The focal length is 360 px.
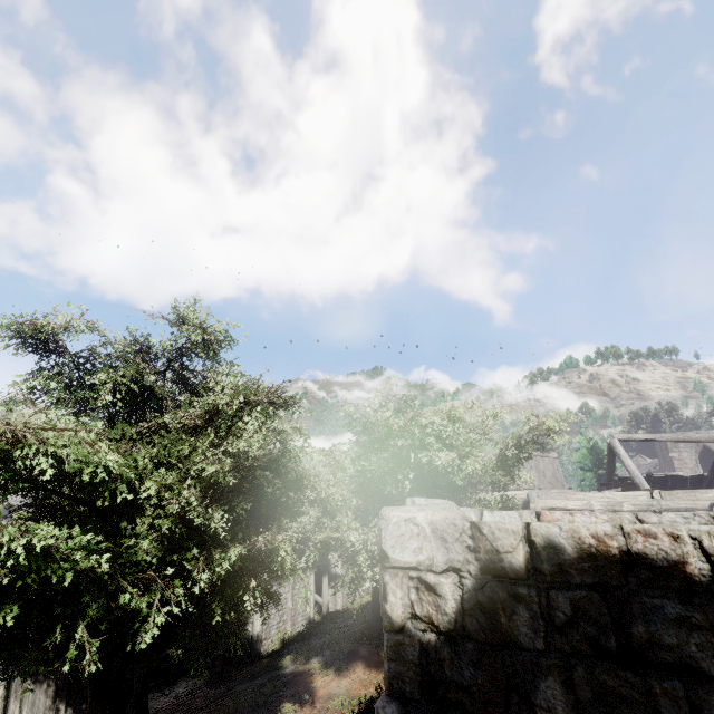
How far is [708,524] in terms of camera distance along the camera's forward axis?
2285mm

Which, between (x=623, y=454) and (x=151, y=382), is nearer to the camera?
(x=151, y=382)

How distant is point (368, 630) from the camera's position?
51.9ft

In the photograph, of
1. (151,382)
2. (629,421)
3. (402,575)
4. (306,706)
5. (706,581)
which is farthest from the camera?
(629,421)

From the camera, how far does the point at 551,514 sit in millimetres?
2670

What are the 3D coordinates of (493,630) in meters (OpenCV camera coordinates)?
(0.97, 1.94, 2.53)

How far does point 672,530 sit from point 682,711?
97 centimetres

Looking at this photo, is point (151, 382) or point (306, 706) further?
point (306, 706)

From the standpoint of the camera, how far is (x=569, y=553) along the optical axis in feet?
8.23

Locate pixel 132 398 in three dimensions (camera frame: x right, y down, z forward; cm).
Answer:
(-387, 72, 614)

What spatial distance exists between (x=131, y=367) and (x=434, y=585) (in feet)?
18.3

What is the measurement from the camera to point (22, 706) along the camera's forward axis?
1033cm

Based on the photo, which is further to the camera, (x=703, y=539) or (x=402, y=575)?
(x=402, y=575)

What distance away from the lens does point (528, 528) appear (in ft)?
8.72

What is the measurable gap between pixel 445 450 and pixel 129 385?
331 inches

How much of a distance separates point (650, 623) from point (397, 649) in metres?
1.70

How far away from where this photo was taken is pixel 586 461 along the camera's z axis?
1236 inches

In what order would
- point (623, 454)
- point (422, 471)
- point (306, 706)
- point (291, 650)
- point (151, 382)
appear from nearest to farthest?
point (151, 382) < point (422, 471) < point (306, 706) < point (291, 650) < point (623, 454)

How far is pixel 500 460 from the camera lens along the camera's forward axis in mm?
12125

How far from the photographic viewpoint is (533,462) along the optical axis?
107ft

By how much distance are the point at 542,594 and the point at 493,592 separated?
1.07 feet

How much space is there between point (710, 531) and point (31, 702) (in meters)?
17.0

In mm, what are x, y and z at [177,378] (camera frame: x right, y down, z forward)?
(-3280, 398, 6539)
